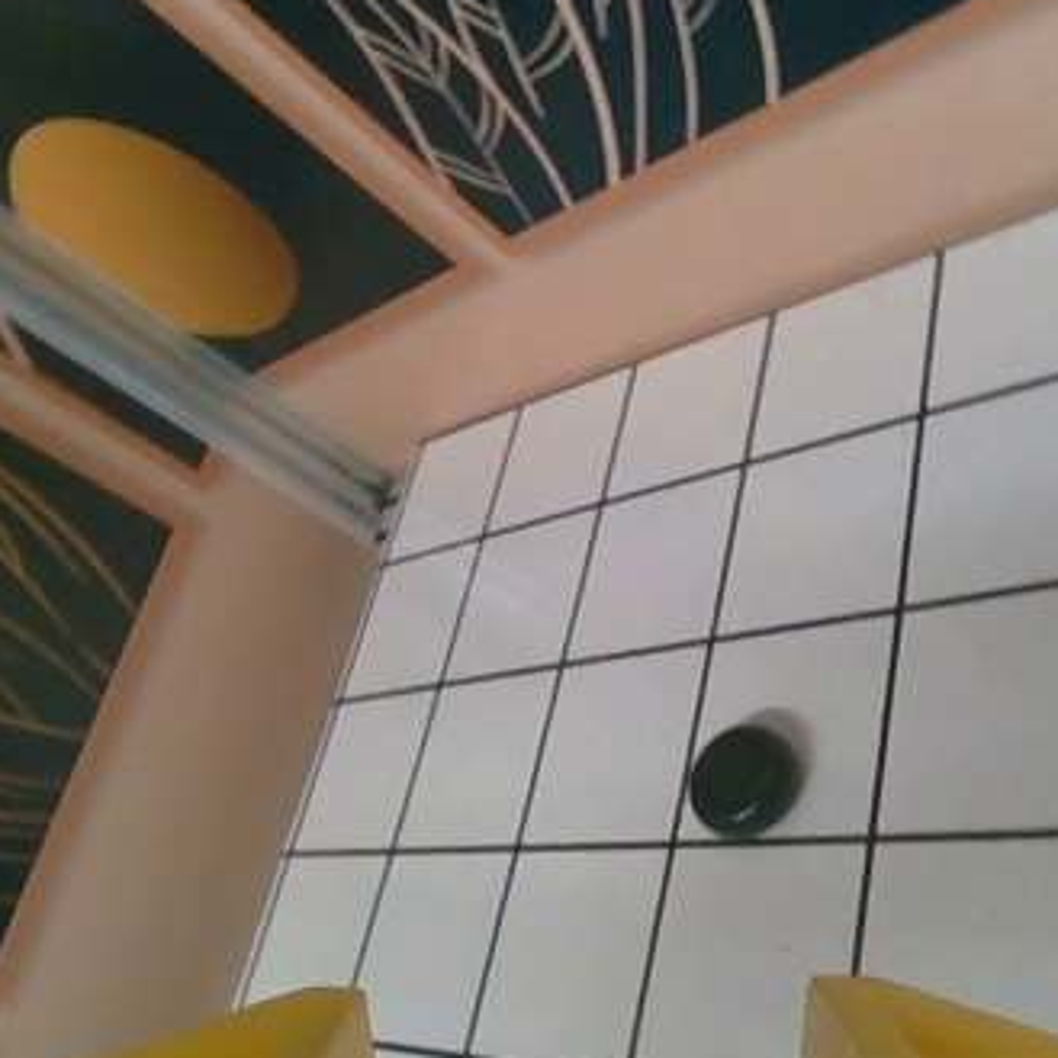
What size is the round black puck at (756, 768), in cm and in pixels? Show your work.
Physical size ≈ 4.8 cm
Edges: (705, 820), (787, 738)
Size in pixels = √((787 − 705)² + (820 − 738)²) = 116 px
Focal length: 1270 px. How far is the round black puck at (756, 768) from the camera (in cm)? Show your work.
Depth = focal length × physical size ÷ size in pixels = 1270 × 4.8 ÷ 116 = 52.6 cm
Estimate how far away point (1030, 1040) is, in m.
0.078
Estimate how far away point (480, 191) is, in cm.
66.7
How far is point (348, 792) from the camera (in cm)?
75.2
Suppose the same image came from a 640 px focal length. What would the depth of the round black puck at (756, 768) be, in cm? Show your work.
Depth = focal length × physical size ÷ size in pixels = 640 × 4.8 ÷ 116 = 26.5 cm
